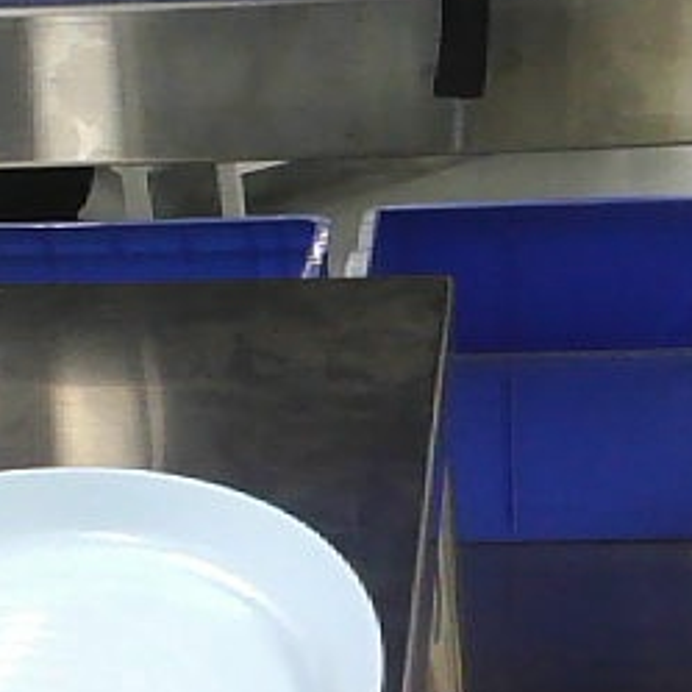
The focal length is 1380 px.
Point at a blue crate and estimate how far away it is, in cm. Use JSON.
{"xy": [682, 365], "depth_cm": 103.7}
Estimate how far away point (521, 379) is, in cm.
105.4
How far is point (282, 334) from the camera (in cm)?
49.5
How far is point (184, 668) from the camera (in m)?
0.325
